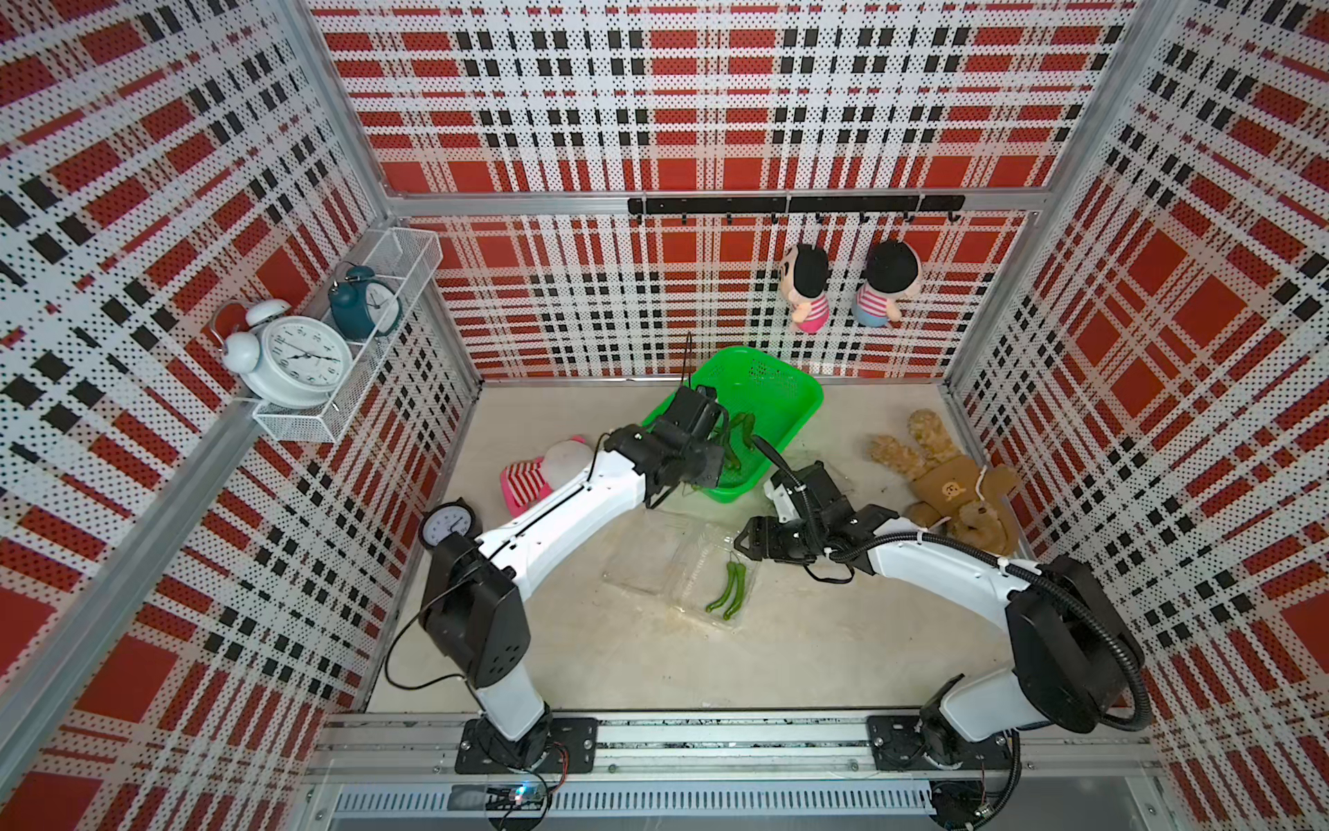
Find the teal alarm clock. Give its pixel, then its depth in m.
(362, 305), 0.723 m
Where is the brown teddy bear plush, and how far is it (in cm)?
(963, 498), 93.3 cm
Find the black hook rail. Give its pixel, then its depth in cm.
(774, 208), 90.4 cm
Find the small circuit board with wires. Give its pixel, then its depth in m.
(502, 798), 0.731 m
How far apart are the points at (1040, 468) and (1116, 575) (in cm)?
23.4
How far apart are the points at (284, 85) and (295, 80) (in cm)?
3.1
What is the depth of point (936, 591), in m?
0.552
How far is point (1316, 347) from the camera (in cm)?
54.4
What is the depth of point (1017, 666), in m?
0.470
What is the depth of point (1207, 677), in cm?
66.9
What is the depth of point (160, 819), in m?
0.537
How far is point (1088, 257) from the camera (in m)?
0.857
